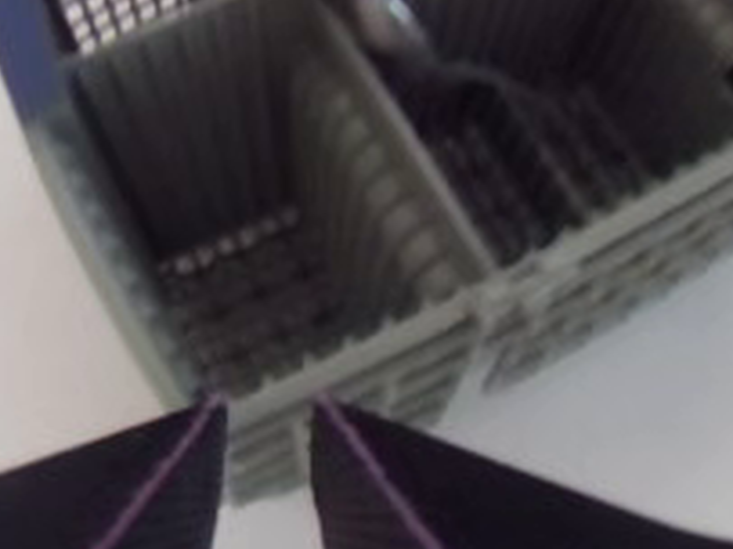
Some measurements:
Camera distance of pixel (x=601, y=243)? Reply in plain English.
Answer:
Somewhere near 141 millimetres.
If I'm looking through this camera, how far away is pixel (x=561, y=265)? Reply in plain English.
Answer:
Depth: 140 millimetres.
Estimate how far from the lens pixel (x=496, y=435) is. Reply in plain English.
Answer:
It's 241 millimetres away.
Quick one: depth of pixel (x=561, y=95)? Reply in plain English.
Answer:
Estimated at 254 millimetres.
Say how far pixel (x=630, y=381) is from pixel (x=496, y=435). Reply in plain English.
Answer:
Approximately 47 millimetres.
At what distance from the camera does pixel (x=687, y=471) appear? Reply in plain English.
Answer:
About 240 millimetres from the camera.
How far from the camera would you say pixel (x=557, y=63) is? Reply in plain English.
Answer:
Roughly 245 millimetres from the viewpoint.
